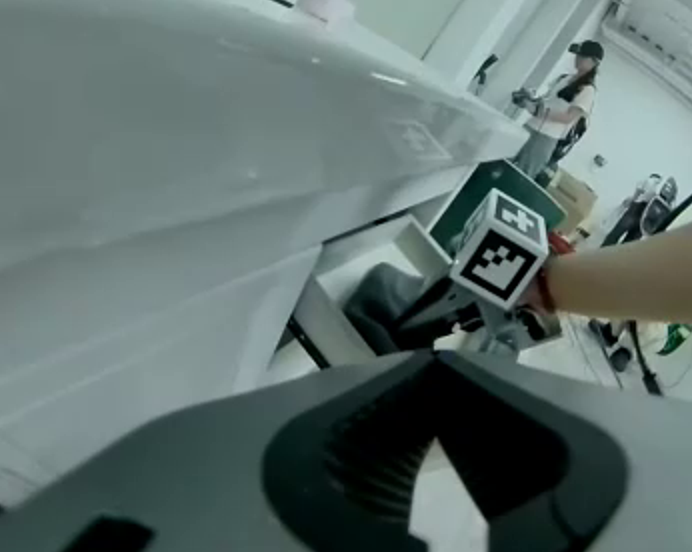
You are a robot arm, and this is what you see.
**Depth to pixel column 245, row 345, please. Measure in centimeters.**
28 cm

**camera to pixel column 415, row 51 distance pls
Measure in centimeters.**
103 cm

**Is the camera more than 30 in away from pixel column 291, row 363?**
No

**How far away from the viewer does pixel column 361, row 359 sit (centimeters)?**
31 cm

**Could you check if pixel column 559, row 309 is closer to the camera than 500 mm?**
Yes

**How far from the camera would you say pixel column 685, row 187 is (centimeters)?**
204 cm

